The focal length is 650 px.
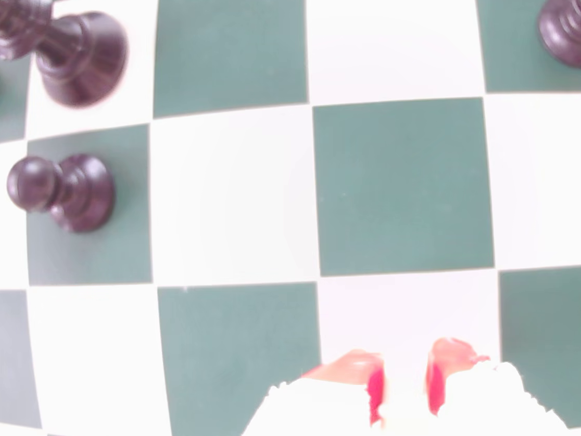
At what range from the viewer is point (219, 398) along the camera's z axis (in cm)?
13.6

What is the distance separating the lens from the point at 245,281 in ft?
0.449

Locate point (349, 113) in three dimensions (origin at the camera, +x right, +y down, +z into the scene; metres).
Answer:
(0.012, -0.022, 0.135)

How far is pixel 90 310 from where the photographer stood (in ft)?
0.469

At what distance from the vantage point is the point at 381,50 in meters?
0.135

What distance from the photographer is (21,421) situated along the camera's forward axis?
5.73 inches

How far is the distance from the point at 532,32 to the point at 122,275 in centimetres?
10.7

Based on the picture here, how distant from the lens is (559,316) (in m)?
0.125

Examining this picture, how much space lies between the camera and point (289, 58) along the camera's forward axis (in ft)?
0.453

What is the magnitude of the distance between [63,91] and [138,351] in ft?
0.208

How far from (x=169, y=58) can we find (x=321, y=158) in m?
0.044

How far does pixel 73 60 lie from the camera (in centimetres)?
13.2

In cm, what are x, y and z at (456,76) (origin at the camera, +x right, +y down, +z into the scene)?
(3.5, -3.0, 13.2)

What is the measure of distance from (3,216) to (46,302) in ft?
0.084

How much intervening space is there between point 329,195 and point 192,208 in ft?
0.100

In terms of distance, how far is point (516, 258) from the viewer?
12.7 centimetres

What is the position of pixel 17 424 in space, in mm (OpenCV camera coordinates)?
(-75, 54, 146)
